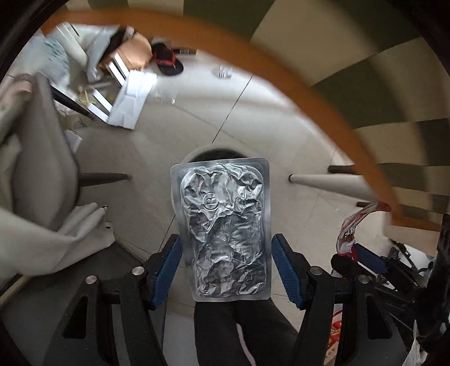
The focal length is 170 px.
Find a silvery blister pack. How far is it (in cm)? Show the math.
Pixel: (221, 198)
Edge pixels: (179, 232), (270, 228)
Span in the image = sqrt((270 - 179)**2 + (232 - 228)**2) = 91 px
Actual span ~ 5.9 cm
Distance = focal length * actual span / span in the image = 170 * 5.9 / 91 = 11.0 cm
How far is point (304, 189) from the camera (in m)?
0.740
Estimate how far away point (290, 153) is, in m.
0.707
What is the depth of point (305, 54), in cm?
8.0
